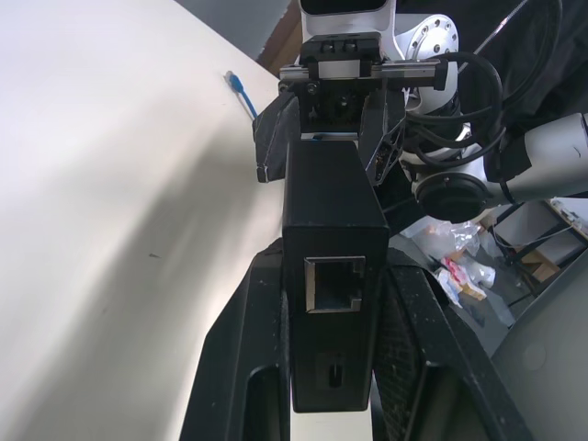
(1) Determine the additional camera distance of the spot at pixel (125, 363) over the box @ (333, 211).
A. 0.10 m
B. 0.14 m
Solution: A
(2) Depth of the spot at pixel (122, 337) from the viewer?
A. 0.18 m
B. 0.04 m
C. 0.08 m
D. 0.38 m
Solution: A
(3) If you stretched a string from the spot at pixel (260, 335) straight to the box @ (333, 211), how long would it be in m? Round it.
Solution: 0.03 m.
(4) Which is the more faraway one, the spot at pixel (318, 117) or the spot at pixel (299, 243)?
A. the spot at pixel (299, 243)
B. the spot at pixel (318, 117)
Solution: B
